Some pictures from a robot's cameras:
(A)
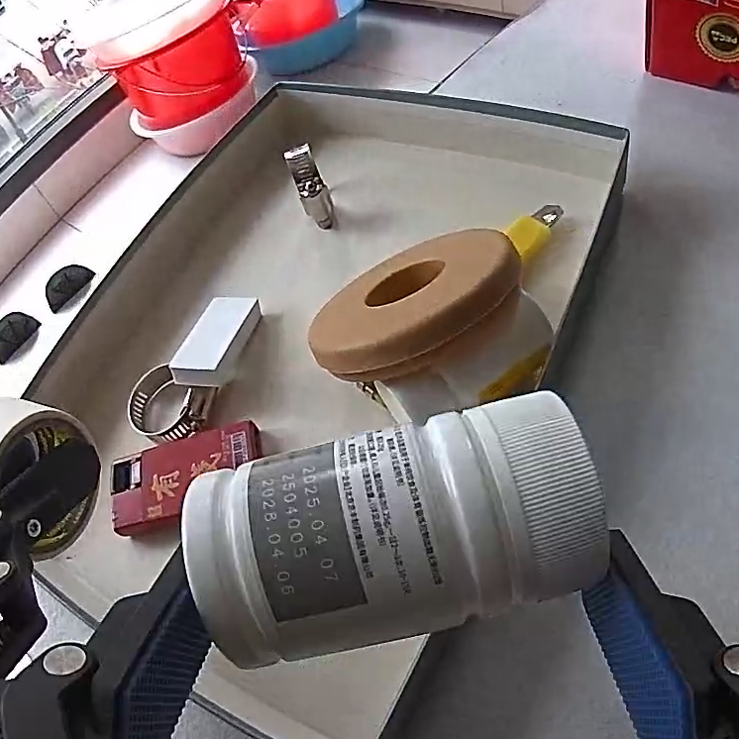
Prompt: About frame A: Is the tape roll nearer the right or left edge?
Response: Left.

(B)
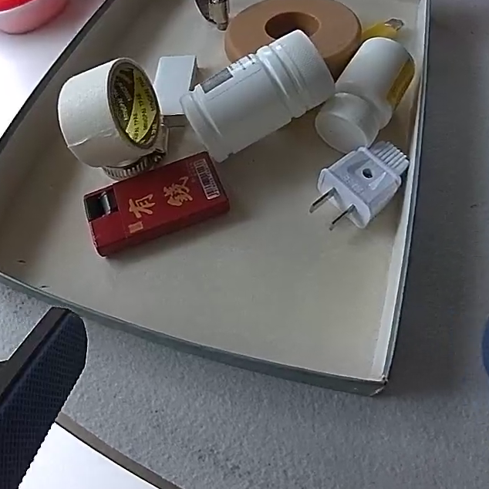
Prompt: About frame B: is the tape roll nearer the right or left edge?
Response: Left.

